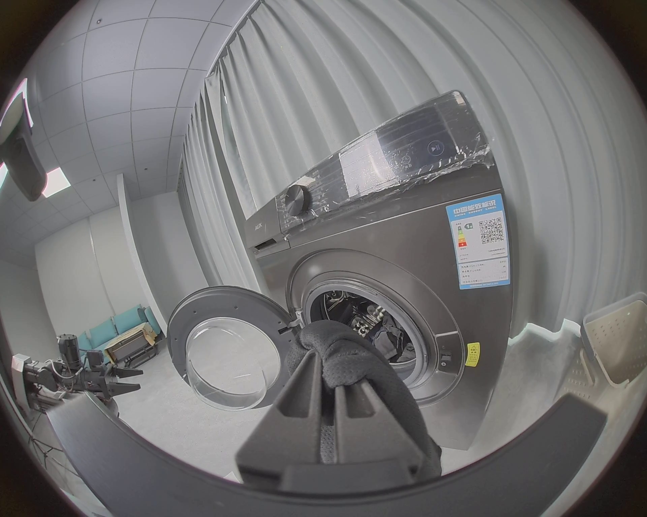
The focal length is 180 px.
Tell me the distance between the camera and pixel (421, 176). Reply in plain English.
The image puts pixel (421, 176) at a depth of 175 mm.
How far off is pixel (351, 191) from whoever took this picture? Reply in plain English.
Pixel (351, 191) appears at a camera distance of 241 mm.
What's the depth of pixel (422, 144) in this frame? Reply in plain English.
The camera is separated from pixel (422, 144) by 162 mm.
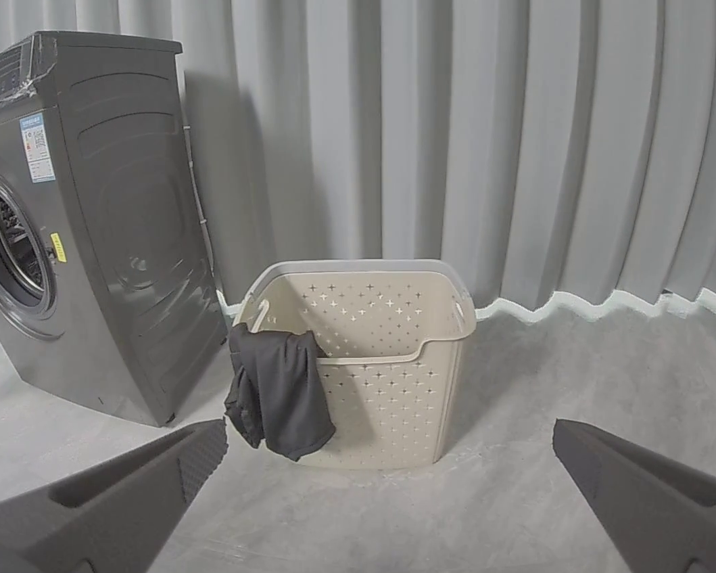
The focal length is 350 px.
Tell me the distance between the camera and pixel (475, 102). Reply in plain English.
The image puts pixel (475, 102) at a depth of 813 mm.
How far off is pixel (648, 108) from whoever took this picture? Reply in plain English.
Pixel (648, 108) appears at a camera distance of 698 mm.
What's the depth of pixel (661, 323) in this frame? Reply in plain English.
The camera is separated from pixel (661, 323) by 969 mm.
